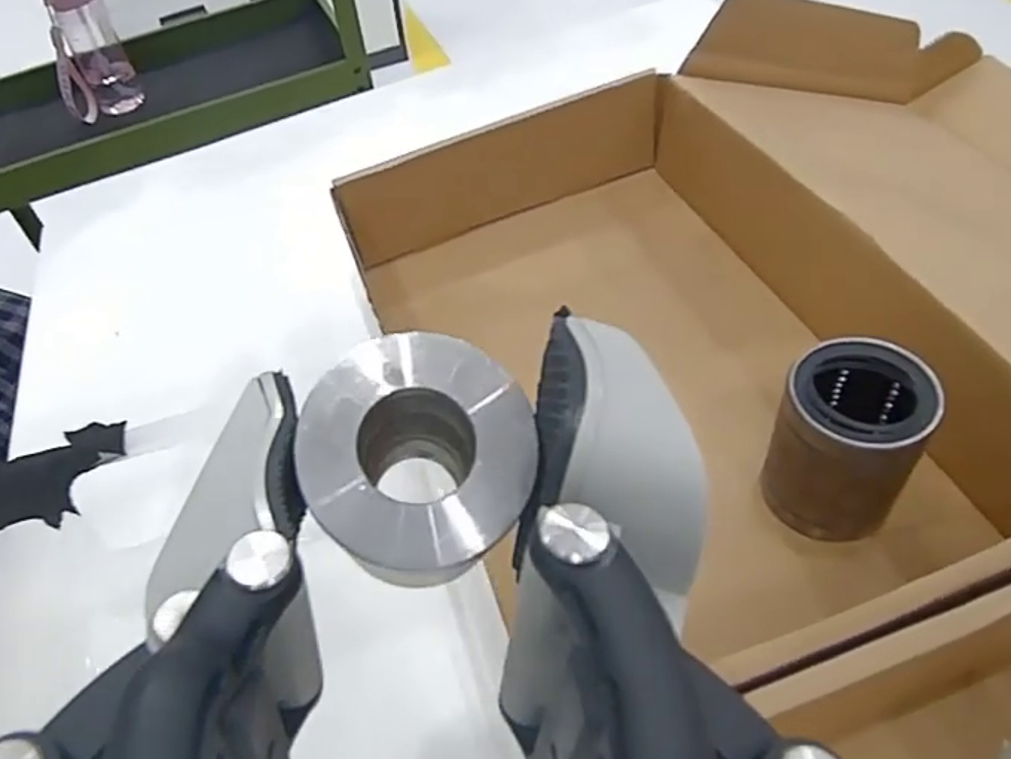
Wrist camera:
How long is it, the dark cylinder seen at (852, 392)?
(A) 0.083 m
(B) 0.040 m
A

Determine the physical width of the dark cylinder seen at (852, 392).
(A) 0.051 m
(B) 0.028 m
A

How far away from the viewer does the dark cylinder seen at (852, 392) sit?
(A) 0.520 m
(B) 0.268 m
B

